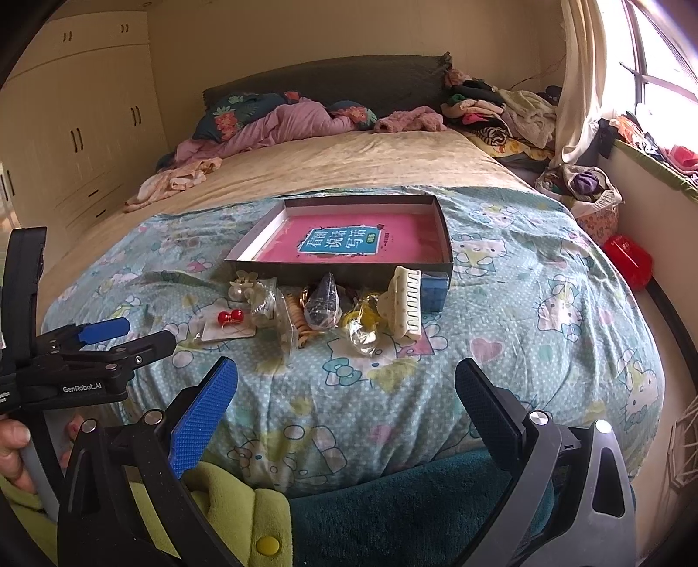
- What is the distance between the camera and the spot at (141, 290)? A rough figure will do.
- approximately 15 in
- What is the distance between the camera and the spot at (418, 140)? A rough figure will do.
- approximately 44 in
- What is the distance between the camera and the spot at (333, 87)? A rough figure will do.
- approximately 66 in
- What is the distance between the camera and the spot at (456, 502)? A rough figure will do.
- approximately 5 in
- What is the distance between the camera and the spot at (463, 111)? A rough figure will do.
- approximately 52 in
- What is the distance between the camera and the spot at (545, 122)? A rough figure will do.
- approximately 43 in
